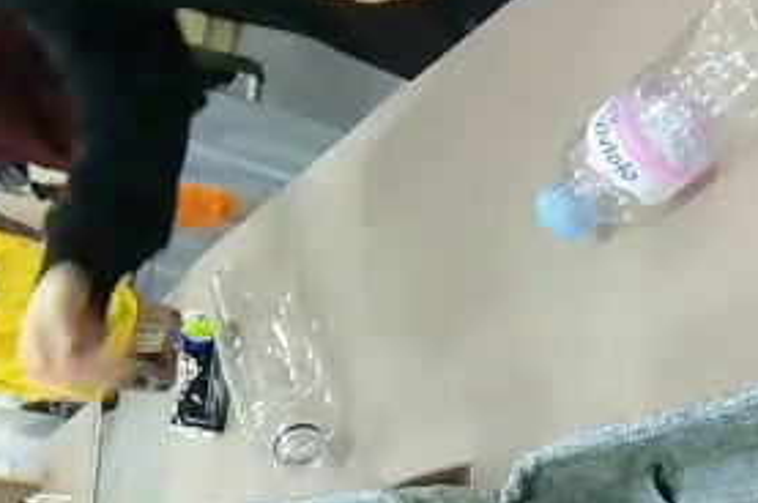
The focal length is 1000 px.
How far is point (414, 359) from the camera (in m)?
0.706
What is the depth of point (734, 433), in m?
0.370
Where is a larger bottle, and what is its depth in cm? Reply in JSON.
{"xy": [734, 75], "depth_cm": 41.8}
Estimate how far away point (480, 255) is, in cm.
65.2
